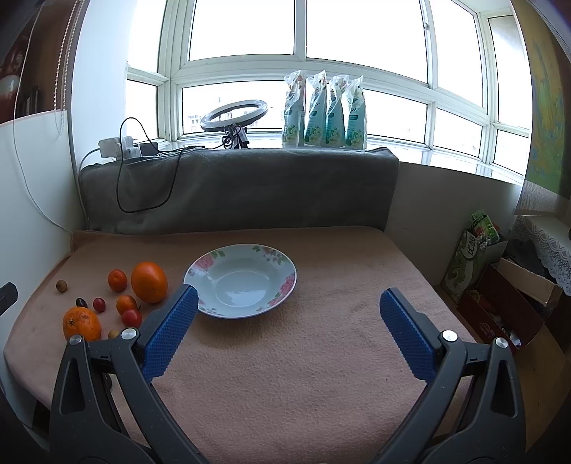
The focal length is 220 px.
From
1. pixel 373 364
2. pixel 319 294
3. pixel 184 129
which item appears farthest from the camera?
pixel 184 129

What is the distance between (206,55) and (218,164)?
0.99 meters

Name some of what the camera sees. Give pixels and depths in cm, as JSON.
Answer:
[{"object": "flowered plate", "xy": [239, 280], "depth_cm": 36.2}]

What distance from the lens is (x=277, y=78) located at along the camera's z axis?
1002 millimetres

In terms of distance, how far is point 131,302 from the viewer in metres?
0.27

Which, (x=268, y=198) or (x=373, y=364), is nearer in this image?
(x=373, y=364)

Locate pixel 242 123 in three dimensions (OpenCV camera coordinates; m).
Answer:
(-0.140, -0.320, 0.631)

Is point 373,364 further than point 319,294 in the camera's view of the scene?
No

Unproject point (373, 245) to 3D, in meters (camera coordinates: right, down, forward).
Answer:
(0.191, 0.044, 0.464)

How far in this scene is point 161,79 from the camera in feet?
2.71

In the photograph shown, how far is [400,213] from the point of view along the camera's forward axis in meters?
0.53

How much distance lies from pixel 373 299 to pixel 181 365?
297mm

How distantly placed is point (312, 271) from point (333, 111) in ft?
1.50

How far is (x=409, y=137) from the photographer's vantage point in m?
1.22

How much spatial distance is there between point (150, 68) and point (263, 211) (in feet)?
3.47

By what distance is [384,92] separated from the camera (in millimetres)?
1074

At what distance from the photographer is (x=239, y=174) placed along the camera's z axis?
1.417 ft

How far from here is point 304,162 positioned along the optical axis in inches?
17.41
